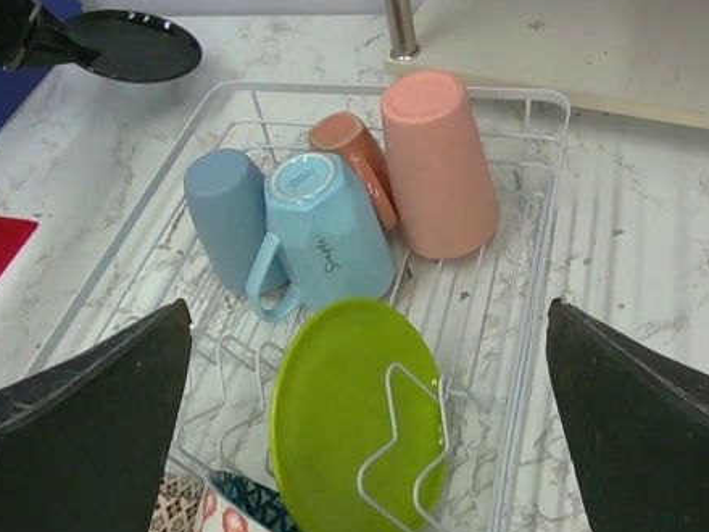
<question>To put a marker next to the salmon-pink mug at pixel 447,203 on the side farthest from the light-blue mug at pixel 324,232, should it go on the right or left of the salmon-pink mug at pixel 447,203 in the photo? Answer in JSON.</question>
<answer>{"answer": "right"}</answer>
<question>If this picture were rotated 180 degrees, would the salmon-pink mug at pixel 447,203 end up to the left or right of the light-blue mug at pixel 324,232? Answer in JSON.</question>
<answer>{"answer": "left"}</answer>
